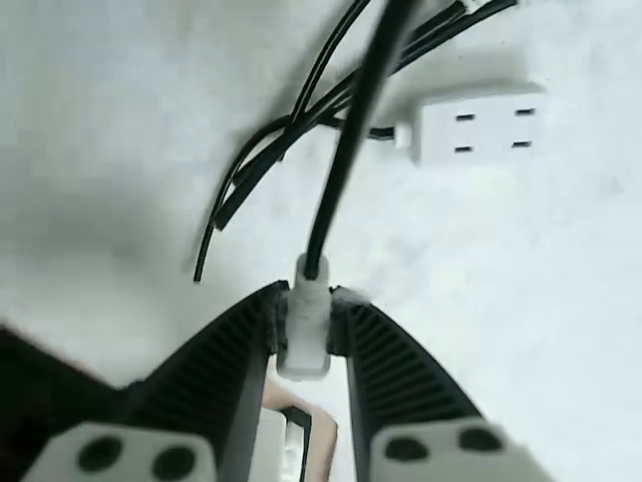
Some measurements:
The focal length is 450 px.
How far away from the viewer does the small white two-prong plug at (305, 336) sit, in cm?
12.3 centimeters.

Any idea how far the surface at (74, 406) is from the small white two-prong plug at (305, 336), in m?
0.189 meters.

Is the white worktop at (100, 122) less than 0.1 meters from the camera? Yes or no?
No.

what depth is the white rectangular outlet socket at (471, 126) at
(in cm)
17.2 centimeters.

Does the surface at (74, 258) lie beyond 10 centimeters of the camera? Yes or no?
Yes.

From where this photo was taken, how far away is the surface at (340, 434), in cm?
25.9 centimeters.

